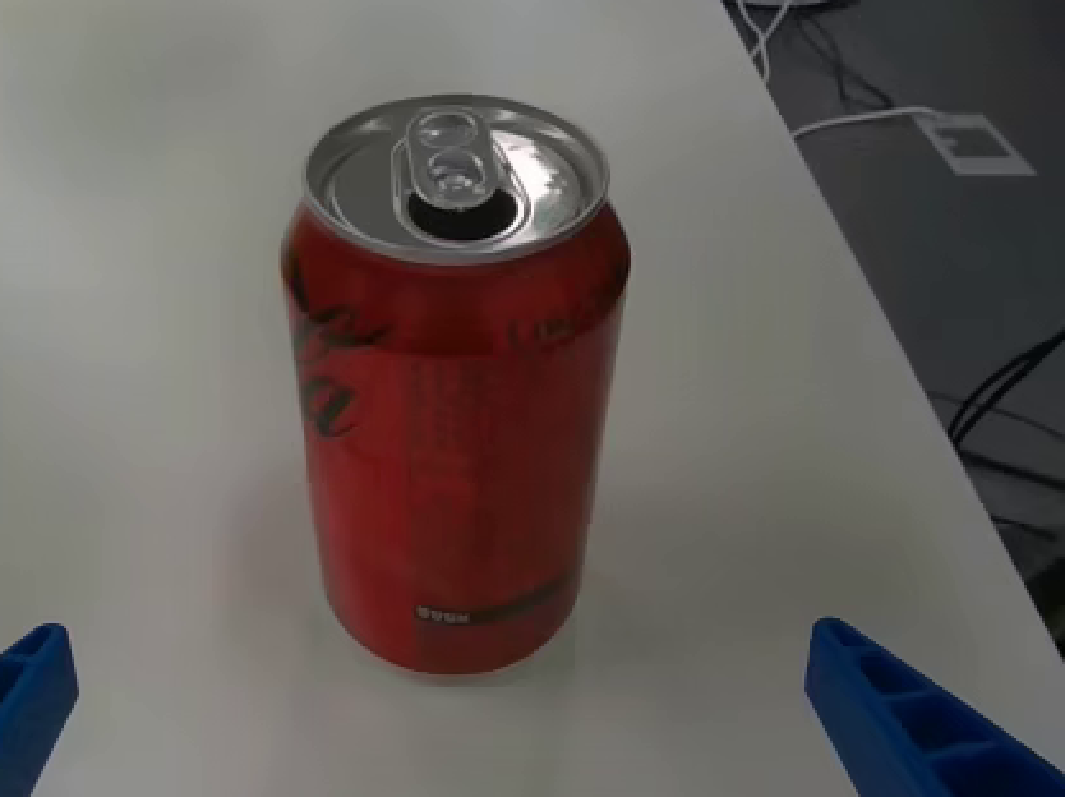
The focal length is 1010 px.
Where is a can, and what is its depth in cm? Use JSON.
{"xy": [453, 318], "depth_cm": 16.5}
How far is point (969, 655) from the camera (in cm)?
24.3
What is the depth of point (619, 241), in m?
0.18
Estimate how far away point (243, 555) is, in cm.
26.8
